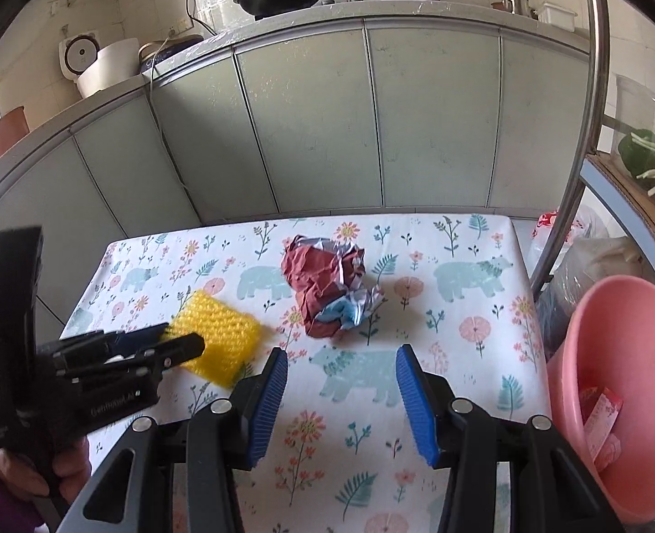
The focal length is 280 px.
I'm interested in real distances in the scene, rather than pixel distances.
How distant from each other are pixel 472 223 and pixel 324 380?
0.606 ft

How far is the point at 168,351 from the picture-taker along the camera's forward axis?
0.498 feet

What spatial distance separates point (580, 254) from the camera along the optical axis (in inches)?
13.45

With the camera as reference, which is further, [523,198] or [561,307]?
[523,198]

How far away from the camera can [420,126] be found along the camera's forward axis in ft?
2.498

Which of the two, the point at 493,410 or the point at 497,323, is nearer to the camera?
the point at 493,410

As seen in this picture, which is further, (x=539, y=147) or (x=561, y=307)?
(x=539, y=147)

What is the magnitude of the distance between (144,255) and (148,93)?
2.785 ft

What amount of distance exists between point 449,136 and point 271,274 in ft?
2.607

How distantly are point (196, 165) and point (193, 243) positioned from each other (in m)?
0.839

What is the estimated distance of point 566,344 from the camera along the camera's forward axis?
0.135 m

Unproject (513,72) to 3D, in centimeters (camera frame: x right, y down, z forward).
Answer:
(54.0, -59.1, 54.8)

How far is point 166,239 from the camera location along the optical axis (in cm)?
30.6

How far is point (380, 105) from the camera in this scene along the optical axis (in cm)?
73.7

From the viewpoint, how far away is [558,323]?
0.400m

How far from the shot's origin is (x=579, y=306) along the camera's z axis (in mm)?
147

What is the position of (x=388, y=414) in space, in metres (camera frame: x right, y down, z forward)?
(0.036, 0.087, 0.147)

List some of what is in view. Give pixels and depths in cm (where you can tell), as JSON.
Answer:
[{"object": "table", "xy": [394, 463], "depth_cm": 12.5}, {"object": "wrapper", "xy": [329, 290], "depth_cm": 17.0}, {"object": "red packet", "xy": [602, 425]}, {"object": "net", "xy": [222, 333]}, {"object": "pink basin", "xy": [636, 390]}]
